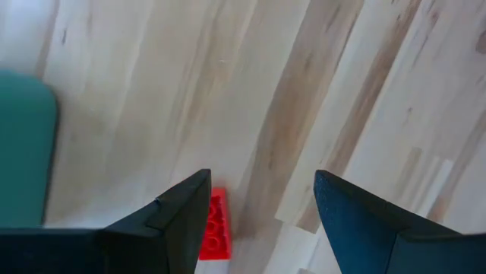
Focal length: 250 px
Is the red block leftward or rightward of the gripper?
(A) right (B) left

B

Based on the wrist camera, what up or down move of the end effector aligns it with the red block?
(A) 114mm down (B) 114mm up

A

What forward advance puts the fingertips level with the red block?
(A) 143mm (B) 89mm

B

